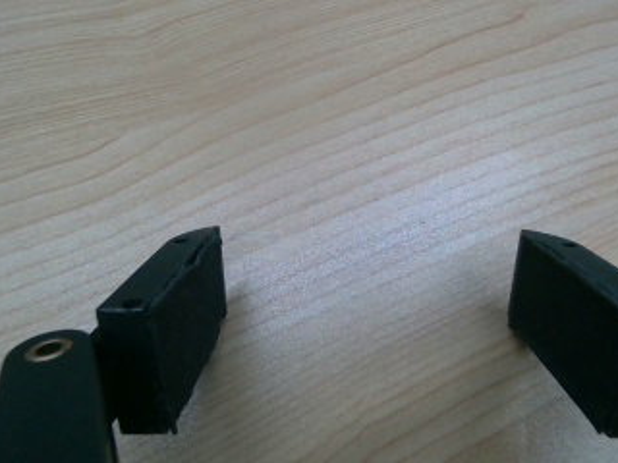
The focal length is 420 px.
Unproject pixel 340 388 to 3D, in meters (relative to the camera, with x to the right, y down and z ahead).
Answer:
(0.007, 0.036, 0.095)

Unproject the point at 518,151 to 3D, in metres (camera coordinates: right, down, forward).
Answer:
(0.065, -0.025, 0.127)

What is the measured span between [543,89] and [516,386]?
0.333 feet

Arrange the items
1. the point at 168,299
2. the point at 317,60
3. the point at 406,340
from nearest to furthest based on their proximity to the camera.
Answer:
the point at 168,299 → the point at 406,340 → the point at 317,60

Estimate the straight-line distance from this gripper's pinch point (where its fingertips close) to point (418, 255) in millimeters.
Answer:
14

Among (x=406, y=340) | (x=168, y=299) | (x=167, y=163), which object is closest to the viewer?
(x=168, y=299)

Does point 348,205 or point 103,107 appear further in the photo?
point 103,107

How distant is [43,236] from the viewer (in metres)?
0.12

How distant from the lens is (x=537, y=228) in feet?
0.37

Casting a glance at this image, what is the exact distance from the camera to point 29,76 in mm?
149

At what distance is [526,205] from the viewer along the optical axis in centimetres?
11.7

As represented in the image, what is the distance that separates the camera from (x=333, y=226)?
11.6cm

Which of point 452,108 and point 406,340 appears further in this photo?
point 452,108

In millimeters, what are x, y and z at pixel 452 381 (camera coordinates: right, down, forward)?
(33, 34, 95)

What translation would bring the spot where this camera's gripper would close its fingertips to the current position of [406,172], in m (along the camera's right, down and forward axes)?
(0.014, -0.024, 0.012)

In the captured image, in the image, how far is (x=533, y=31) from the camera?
0.507 ft

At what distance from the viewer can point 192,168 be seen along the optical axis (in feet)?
0.42

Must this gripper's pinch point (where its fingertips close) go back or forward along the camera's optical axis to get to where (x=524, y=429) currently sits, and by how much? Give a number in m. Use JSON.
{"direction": "back", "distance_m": 0.023}

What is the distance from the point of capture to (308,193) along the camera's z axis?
0.398 ft

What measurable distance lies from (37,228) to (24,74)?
6.8cm

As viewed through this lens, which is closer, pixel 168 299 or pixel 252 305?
pixel 168 299

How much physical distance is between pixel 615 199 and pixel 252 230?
10.5 cm

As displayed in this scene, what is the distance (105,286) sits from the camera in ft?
0.36

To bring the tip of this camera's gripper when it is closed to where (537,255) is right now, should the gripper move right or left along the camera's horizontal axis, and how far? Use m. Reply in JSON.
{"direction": "right", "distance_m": 0.029}

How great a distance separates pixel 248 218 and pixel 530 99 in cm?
10.2

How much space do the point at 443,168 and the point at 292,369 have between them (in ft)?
0.24
